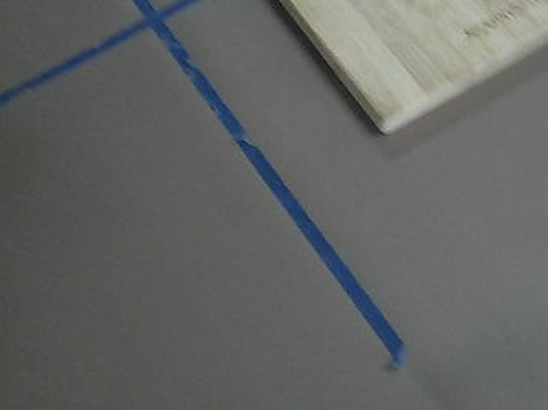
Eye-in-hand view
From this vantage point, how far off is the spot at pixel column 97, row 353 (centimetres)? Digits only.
46.0
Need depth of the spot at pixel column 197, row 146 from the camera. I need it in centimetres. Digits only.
51.9
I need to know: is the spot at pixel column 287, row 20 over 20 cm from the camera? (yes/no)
Yes
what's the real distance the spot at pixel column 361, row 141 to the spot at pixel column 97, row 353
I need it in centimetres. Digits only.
21.0
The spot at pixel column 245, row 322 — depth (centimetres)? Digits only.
45.5
